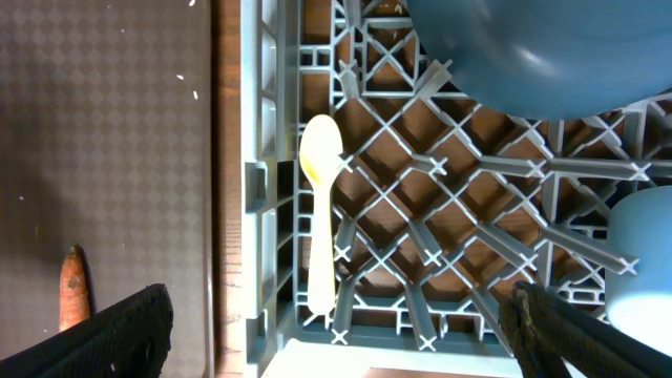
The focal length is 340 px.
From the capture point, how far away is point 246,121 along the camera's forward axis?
0.191m

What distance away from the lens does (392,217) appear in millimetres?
287

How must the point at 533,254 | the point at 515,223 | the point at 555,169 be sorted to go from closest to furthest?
the point at 533,254
the point at 555,169
the point at 515,223

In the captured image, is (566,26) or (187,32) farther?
(187,32)

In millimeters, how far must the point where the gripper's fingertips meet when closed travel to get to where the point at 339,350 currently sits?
204

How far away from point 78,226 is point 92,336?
31.5 centimetres

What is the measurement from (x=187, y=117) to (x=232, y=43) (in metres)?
0.074

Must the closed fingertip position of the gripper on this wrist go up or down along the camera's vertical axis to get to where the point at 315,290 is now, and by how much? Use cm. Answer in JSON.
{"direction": "down", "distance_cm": 4.8}

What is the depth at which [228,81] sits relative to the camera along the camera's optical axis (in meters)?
0.290

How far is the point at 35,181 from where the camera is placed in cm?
31.6

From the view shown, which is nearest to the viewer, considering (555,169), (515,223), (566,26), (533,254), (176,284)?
(566,26)

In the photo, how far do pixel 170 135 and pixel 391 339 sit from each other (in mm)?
257

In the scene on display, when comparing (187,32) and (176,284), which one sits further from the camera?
(176,284)

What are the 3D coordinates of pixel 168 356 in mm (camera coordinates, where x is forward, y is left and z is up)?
(323, 157, -161)

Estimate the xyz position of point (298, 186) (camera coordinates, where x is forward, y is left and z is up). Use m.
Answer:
(0.277, 0.027, 0.001)

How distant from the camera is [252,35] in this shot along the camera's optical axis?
0.187 m

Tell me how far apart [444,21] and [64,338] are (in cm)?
20.5

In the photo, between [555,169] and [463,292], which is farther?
[463,292]

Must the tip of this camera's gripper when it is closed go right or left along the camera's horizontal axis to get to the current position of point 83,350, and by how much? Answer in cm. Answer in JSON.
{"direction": "left", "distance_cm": 4.7}

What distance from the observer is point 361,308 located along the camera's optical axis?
0.965ft

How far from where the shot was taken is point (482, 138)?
0.885 feet

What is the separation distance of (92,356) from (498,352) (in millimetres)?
285

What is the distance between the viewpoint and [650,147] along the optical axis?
0.249 metres

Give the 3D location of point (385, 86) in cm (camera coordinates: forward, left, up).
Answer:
(26.8, -4.2, 7.9)

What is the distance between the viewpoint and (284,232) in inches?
10.69

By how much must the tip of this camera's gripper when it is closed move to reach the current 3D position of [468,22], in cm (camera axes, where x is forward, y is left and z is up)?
(8.3, -7.2, 12.2)

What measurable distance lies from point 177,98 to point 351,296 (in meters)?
0.220
